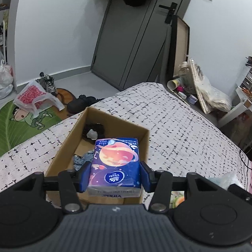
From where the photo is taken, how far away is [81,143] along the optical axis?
356mm

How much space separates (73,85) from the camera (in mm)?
1355

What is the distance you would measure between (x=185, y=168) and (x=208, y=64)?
0.936 metres

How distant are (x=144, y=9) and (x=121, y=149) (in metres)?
1.374

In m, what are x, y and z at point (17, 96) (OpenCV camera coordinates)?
(-0.799, -0.226, 0.865)

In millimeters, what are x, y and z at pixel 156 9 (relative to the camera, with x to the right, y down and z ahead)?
(285, -992, 949)

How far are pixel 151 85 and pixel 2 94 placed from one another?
1.155 m

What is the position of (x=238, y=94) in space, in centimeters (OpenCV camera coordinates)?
(69.9, -19.5, 69.5)

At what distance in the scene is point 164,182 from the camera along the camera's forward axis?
8.5 cm

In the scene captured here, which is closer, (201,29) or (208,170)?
(208,170)

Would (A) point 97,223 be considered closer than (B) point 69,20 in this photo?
Yes

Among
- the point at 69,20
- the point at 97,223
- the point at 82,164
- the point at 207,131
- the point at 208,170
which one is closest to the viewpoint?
the point at 97,223

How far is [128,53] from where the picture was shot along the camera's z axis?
1.307 m

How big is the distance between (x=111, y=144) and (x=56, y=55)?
1350 mm

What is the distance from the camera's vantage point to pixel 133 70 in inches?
53.93

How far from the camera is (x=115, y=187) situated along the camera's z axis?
0.117 m

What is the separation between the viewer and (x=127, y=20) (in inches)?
44.84

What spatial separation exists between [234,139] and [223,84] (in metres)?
0.425

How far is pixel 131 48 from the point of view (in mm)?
1267

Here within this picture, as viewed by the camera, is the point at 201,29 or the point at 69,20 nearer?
the point at 201,29

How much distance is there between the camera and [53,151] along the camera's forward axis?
313 mm

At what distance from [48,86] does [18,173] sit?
3.387ft

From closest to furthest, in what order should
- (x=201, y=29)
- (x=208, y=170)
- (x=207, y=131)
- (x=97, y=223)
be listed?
(x=97, y=223), (x=208, y=170), (x=207, y=131), (x=201, y=29)
